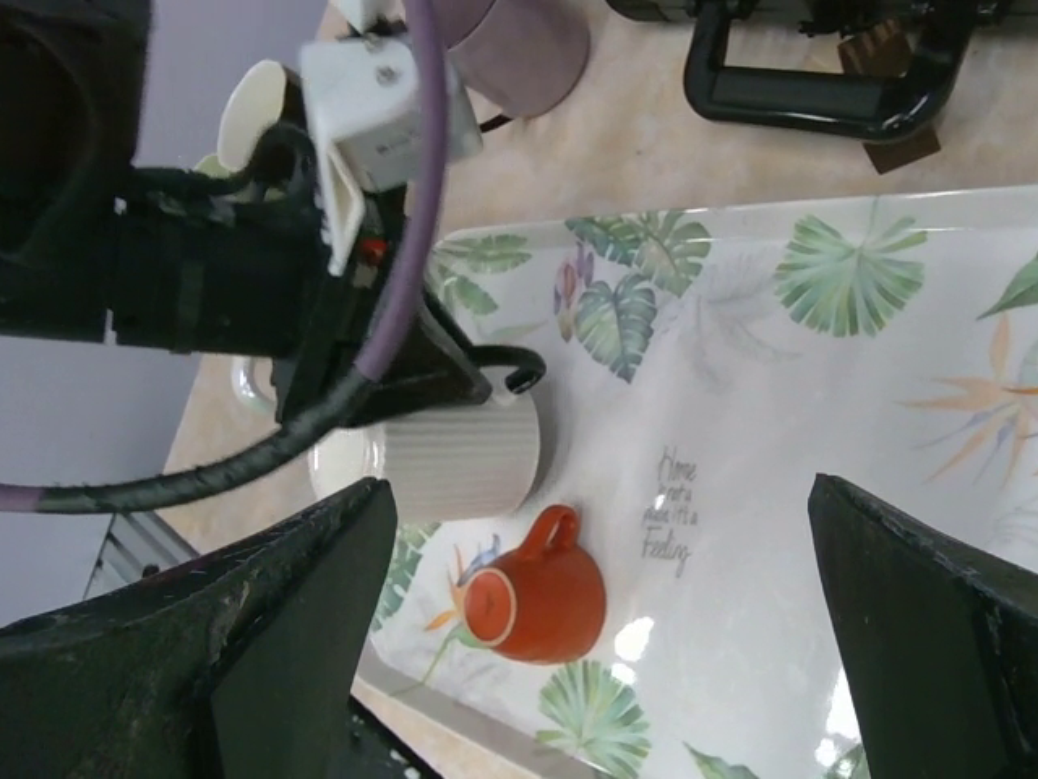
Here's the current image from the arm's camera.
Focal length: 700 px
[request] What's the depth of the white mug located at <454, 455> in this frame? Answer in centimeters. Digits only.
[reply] 34.8
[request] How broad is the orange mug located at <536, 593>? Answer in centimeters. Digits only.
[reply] 6.9
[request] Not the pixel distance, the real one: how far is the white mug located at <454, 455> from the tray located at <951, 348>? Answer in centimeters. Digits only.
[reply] 23.6
